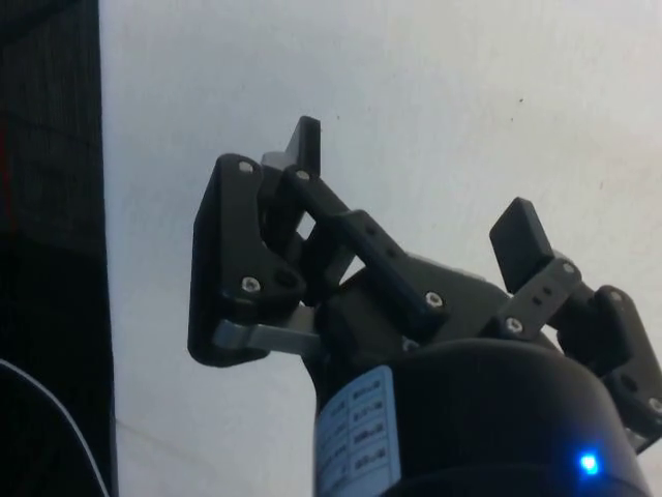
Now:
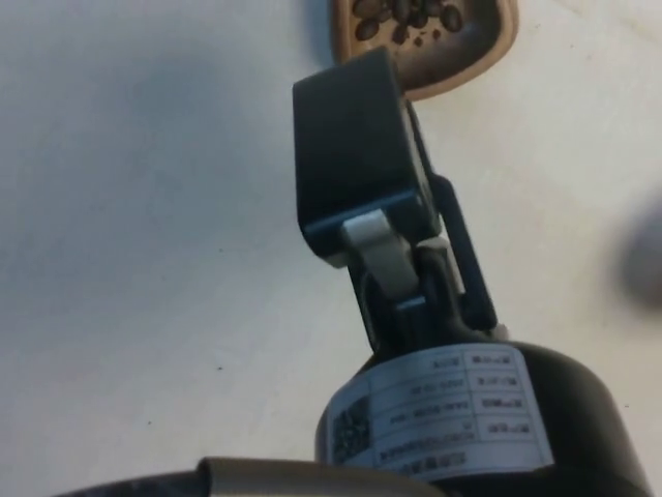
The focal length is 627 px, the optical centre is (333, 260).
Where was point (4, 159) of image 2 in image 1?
[172, 52]
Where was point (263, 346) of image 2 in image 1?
[385, 207]
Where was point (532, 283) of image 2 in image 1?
[637, 121]
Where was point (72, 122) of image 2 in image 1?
[215, 13]
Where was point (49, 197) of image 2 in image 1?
[205, 81]
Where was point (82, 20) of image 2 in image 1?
out of view
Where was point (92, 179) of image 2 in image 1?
[234, 61]
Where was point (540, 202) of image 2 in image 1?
[629, 31]
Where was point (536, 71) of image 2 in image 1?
out of view
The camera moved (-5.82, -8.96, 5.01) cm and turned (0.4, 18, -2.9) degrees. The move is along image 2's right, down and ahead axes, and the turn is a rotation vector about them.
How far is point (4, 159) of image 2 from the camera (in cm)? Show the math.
Same point in image 1: (172, 52)
Lens distortion: small
Without the rotation = (172, 52) rotated by (-0.4, -18, 2.9) degrees = (-51, 13)
Disparity in y = 13 - 159 = -146 px
Pixels from centre = 13 - 260 = -247 px
Depth = (focal length × move down - pixels from centre × move ahead) / disparity = (627 × (-8.96) - (-247) × 5.01) / (-146) = (-5617.92 - (-1237.47)) / (-146) = -4380.45 / (-146) = 30.0 cm
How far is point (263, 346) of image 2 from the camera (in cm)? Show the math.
Same point in image 1: (385, 207)
Lens distortion: small
Without the rotation = (385, 207) rotated by (-0.4, -18, 2.9) degrees = (188, 208)
Disparity in y = 208 - 346 = -138 px
Pixels from centre = 208 - 260 = -52 px
Depth = (focal length × move down - pixels from centre × move ahead) / disparity = (627 × (-8.96) - (-52) × 5.01) / (-138) = (-5617.92 - (-260.52)) / (-138) = -5357.4 / (-138) = 38.8 cm
